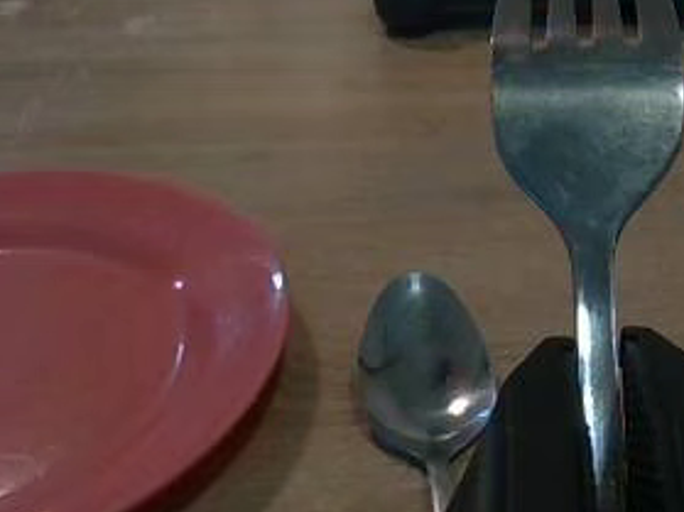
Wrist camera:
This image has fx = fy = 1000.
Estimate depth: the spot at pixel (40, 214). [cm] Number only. 37.7
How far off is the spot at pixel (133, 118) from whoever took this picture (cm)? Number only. 48.1
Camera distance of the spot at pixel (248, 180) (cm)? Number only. 41.8
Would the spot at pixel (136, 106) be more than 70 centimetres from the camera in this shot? no
